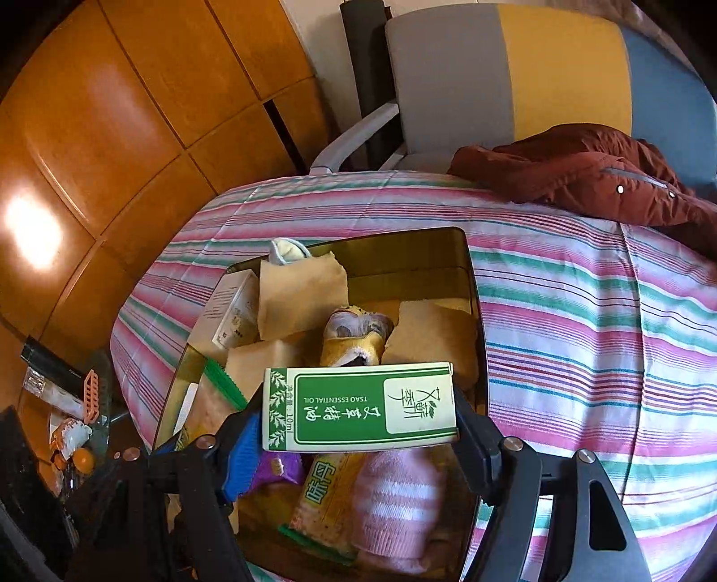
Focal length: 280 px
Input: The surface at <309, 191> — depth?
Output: 44.3 cm
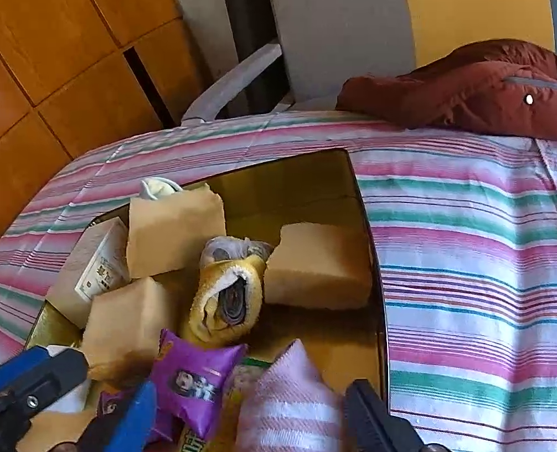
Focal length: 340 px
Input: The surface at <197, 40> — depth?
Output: 124.2 cm
